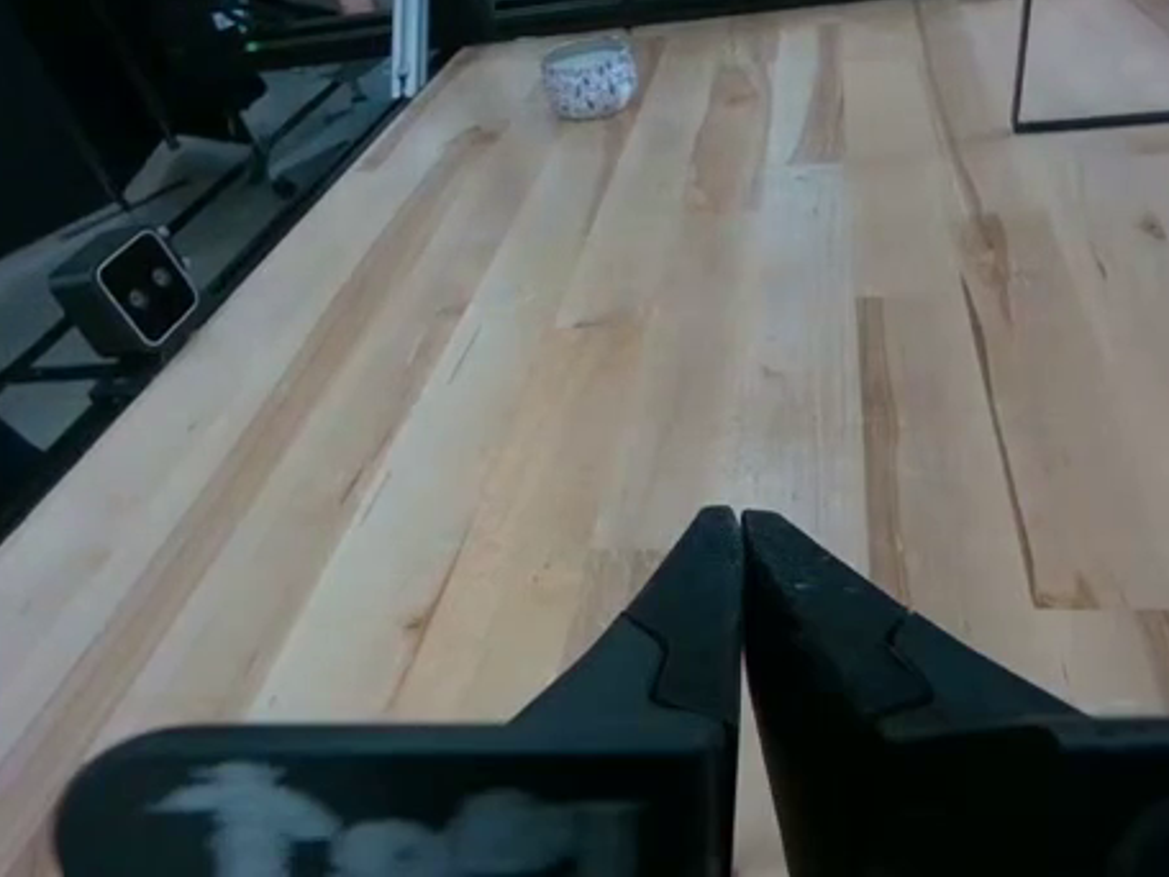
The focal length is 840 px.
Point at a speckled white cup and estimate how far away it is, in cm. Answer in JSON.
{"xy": [590, 73], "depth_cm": 52.8}
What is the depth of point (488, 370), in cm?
35.4
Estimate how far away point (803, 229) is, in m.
0.401
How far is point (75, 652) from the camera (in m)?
0.269
